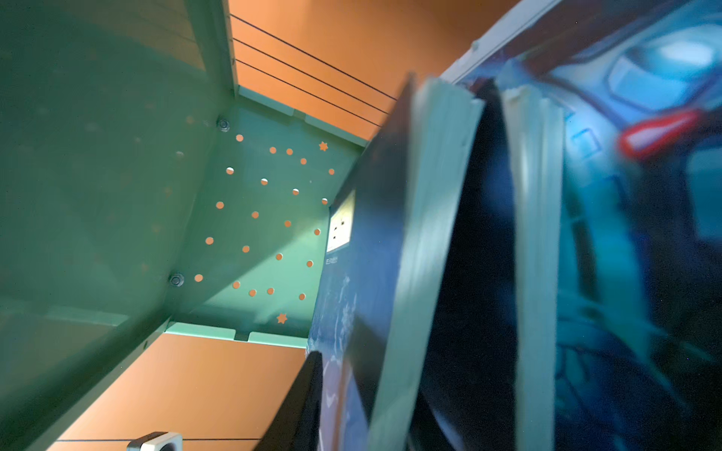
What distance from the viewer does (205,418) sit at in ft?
1.90

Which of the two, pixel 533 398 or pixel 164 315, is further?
pixel 164 315

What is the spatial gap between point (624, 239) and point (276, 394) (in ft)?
2.47

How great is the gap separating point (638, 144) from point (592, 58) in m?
0.03

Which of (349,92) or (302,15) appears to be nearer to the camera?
(302,15)

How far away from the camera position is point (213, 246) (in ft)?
0.74

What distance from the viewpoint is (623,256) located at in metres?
0.06

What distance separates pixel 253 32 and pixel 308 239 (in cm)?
27.4

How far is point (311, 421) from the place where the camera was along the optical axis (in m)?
0.07

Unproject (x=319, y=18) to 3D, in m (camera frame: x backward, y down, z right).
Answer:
(-0.298, -0.221, -0.039)

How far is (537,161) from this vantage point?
3.00 inches

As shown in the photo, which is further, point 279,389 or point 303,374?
point 279,389

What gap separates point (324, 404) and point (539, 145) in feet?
0.38

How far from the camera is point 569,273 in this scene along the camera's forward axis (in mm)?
74

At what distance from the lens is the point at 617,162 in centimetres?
6.8

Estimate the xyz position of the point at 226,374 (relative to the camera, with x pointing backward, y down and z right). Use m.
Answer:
(-0.606, 0.348, -0.302)

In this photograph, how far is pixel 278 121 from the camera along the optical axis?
264mm

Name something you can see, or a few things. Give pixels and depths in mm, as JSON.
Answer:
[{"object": "teal magazine", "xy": [644, 187], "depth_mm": 63}]
